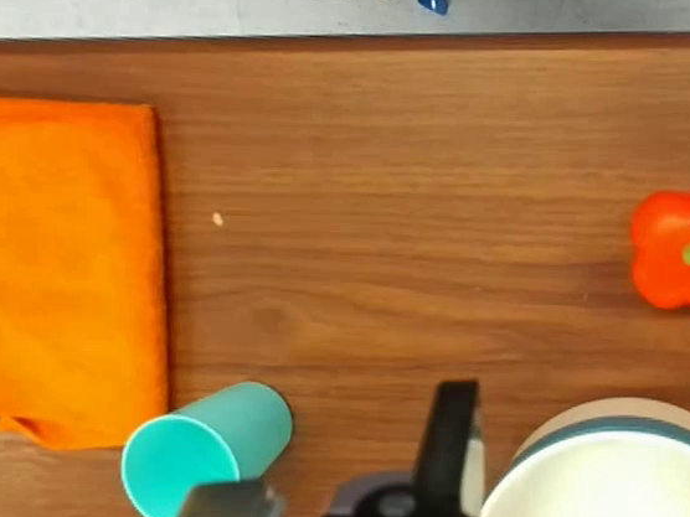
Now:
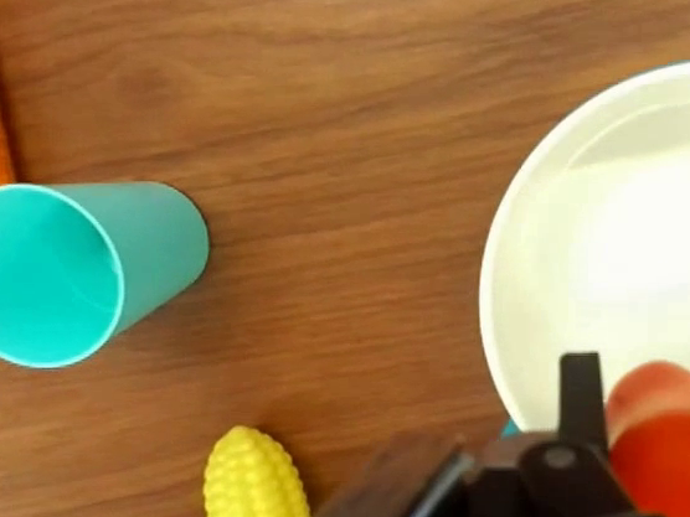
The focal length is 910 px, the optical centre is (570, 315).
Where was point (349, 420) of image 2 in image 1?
out of view
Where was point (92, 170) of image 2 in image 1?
[220, 367]
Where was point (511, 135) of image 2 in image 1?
[514, 406]
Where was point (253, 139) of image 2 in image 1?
[337, 370]
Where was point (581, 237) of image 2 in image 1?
[551, 485]
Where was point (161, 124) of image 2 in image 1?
[275, 347]
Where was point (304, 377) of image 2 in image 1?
out of view
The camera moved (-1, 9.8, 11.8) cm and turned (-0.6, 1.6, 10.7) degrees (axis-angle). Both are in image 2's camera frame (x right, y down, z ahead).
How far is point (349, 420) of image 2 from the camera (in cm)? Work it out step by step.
Match in image 1: out of view, so can't triangulate
Estimated depth: about 31.3 cm
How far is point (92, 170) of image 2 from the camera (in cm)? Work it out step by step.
Match in image 1: (220, 367)
Lens distortion: small
Without the rotation = (220, 367) rotated by (0.6, -1.6, -10.7) degrees = (206, 425)
Parallax in y = 425 - 170 = 255 px
Pixels from centre = 425 - 315 = 110 px
Depth = (focal length * move down - pixels from centre * move ahead) / parallax = (910 * 9.8 - 110 * 11.8) / 255 = (8918 - 1298) / 255 = 7620 / 255 = 29.9 cm
